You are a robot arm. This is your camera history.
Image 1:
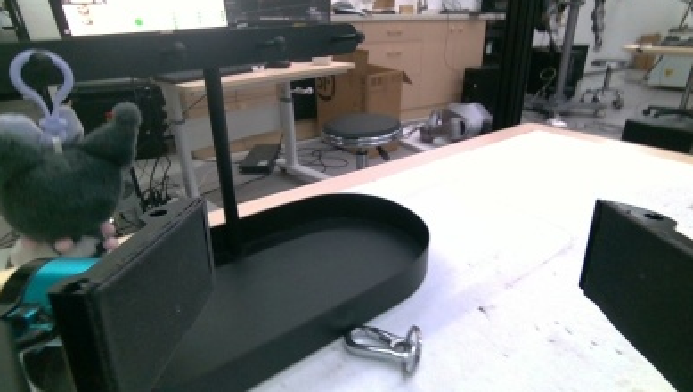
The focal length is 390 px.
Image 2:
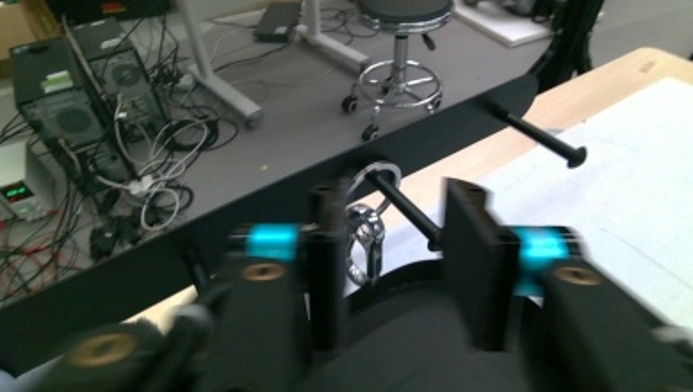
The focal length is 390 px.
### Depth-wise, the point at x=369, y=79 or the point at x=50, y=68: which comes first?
The point at x=50, y=68

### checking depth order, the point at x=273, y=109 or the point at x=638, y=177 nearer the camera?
The point at x=638, y=177

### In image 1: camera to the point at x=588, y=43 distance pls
3.86 meters

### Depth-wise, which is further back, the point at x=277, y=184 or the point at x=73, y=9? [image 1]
The point at x=277, y=184

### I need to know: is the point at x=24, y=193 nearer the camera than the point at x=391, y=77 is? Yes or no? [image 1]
Yes

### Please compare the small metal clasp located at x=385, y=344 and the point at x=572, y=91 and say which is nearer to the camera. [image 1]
The small metal clasp located at x=385, y=344

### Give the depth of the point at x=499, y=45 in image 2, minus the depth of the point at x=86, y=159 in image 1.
1.80 meters

